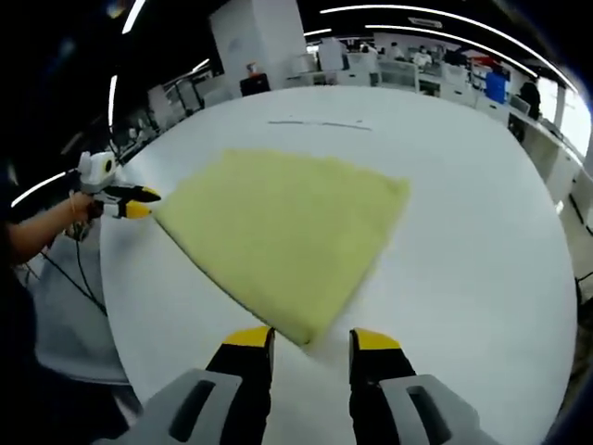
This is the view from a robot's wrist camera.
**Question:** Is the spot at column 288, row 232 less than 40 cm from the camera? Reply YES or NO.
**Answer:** YES

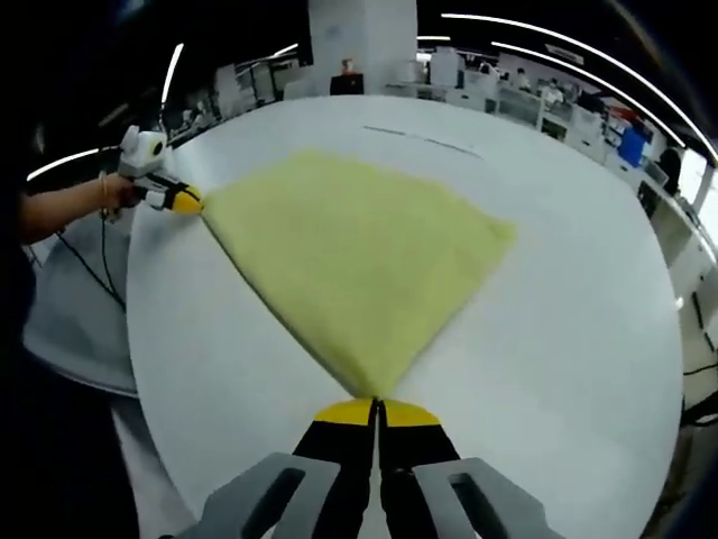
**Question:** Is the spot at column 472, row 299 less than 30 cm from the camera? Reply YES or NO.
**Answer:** YES

